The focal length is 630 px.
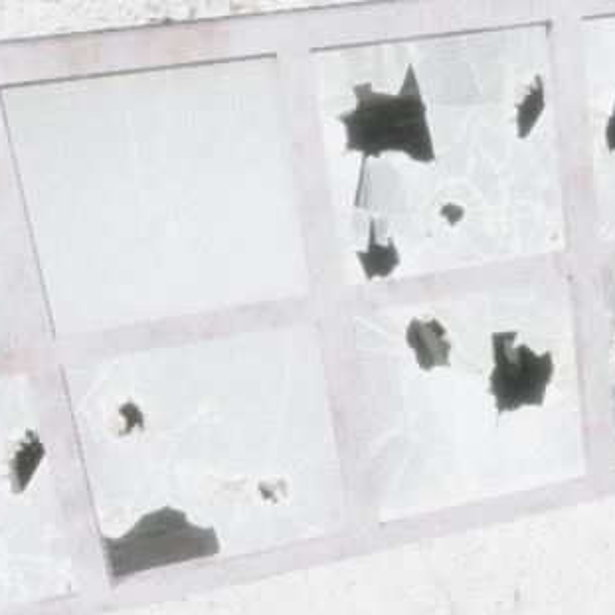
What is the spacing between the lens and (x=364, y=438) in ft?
9.88

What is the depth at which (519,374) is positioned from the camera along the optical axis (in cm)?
1381

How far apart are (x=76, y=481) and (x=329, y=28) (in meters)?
2.30

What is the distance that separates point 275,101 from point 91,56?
897 cm

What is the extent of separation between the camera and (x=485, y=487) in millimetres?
10243

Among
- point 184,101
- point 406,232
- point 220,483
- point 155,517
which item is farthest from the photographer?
point 406,232

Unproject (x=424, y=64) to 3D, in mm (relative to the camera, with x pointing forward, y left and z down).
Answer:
(10717, -1851, -3813)

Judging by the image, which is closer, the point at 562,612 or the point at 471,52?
the point at 562,612

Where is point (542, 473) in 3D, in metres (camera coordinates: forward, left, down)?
(10.56, -3.98, 2.86)

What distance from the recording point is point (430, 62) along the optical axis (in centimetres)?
1067

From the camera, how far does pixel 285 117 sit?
294 centimetres

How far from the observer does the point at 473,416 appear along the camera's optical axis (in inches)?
400

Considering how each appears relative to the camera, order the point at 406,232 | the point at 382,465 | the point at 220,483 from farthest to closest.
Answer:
the point at 406,232, the point at 220,483, the point at 382,465

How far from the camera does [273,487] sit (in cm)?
955

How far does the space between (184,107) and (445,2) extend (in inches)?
329

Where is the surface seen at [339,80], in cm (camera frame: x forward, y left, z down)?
(1075, -49, -360)

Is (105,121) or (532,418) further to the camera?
(532,418)

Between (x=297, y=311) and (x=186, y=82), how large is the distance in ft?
24.5

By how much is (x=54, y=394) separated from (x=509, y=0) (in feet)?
8.90

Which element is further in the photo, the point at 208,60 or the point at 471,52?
the point at 471,52

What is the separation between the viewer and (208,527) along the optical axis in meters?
10.4

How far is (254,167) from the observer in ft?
57.3

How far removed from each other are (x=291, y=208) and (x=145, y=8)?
61.1 feet
